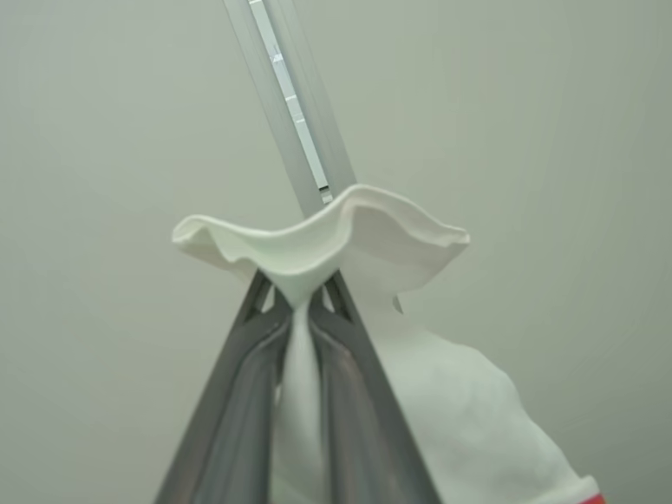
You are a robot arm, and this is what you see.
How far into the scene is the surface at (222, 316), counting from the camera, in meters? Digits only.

0.535

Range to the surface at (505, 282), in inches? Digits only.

25.3

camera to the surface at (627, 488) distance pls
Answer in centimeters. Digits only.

70.2

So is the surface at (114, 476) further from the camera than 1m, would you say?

no

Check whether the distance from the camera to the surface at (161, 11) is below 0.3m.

no

